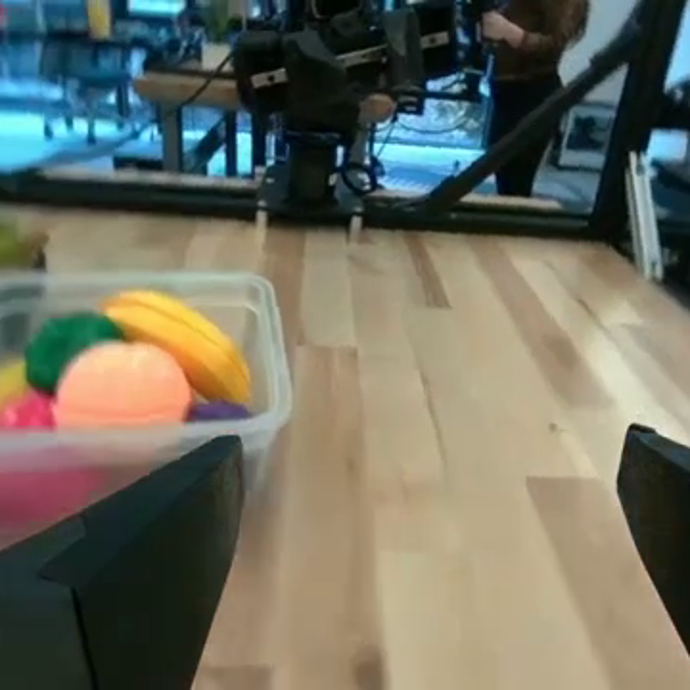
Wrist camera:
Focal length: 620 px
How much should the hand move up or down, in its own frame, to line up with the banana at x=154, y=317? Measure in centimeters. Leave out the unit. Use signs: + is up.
-3.9

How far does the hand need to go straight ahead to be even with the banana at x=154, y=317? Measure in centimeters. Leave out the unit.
21.6

